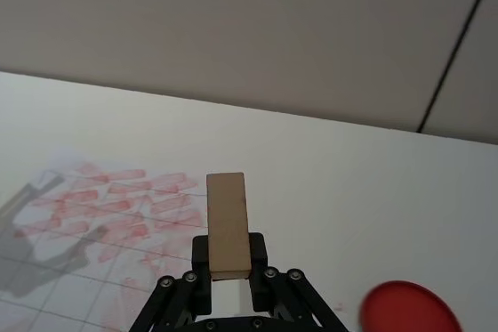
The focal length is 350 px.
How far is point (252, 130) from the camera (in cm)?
39.8
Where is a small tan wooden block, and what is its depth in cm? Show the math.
Location: (228, 235)
Opposite edges: (226, 173), (230, 278)
Apparent size = sqrt((230 - 226)^2 + (278 - 173)^2) = 105 px
True size: about 4.9 cm
Distance = focal length * true size / apparent size = 350 * 4.9 / 105 = 16.3 cm
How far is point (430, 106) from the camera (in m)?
0.347
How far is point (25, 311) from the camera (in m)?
0.276
